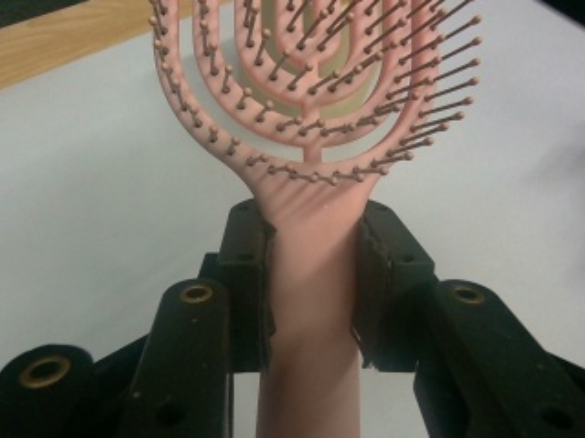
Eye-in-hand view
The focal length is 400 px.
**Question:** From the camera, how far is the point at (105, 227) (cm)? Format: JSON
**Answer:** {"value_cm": 24.1}

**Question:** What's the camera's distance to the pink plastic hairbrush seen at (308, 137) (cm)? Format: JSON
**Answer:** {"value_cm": 8.4}

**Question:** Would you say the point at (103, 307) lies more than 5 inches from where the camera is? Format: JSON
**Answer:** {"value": true}

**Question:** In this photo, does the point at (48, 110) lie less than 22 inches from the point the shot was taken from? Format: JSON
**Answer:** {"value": true}

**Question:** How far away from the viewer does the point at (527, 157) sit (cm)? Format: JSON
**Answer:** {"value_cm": 34.3}

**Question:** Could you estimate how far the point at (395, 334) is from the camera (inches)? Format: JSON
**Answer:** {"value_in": 3.1}

